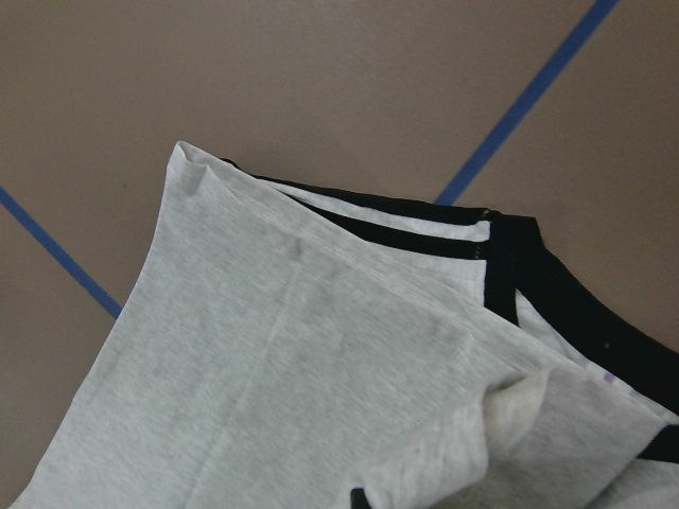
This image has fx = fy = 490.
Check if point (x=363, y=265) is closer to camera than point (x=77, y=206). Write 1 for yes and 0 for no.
1
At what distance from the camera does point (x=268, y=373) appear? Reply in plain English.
It's about 32.2 cm away.
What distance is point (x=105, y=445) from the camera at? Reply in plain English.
Somewhere near 35.0 cm.
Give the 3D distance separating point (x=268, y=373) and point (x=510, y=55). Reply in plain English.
roughly 24.8 cm
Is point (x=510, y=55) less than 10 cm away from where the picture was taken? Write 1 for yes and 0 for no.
0
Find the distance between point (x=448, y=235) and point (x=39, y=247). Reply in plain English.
Around 30.2 cm.
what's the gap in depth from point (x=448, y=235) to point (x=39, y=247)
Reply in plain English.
Just about 7.5 cm.
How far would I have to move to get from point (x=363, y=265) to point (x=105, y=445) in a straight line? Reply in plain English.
It comes to 22.8 cm.
